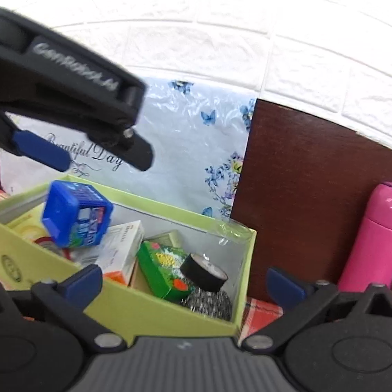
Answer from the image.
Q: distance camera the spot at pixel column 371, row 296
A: 2.8 inches
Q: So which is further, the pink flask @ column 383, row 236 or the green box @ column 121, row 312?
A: the pink flask
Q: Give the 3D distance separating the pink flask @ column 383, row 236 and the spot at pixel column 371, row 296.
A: 7.5 inches
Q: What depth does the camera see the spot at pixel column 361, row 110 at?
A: 10.0 inches
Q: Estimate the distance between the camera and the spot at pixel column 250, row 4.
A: 10.2 inches
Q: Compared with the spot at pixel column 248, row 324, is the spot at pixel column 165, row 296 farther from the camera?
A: no
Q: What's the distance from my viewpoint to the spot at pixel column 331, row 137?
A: 10.1 inches
